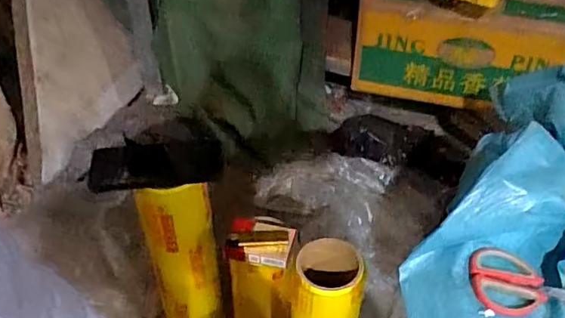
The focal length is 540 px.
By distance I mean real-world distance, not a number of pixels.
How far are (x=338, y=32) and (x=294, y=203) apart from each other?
1.297 feet

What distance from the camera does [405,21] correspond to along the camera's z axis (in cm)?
102.4

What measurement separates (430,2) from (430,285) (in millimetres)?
603

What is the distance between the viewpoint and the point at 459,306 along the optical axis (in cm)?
56.0

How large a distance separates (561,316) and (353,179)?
2.101 ft

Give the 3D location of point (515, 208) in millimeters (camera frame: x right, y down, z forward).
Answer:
(253, 54, 554)

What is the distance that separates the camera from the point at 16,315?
0.250 metres

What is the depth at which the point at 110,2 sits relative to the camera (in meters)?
1.316

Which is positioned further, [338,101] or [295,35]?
[338,101]

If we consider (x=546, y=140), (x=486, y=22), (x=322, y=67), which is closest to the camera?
(x=546, y=140)

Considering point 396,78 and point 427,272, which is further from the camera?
point 396,78

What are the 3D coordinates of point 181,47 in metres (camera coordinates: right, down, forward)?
(-0.209, -0.233, 1.209)

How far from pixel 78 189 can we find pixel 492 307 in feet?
2.577

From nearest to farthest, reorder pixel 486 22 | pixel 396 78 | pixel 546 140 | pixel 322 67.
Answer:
pixel 546 140 < pixel 486 22 < pixel 396 78 < pixel 322 67

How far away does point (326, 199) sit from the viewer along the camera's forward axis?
111.6cm

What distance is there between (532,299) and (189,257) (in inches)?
17.93

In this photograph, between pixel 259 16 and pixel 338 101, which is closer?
pixel 259 16

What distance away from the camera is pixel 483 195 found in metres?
0.554

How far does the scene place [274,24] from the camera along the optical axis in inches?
40.74

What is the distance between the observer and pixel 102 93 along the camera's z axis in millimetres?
1342

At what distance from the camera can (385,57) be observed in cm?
109.9

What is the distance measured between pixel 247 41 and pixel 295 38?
0.358 feet

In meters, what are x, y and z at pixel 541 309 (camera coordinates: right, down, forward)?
(0.283, 0.164, 0.547)
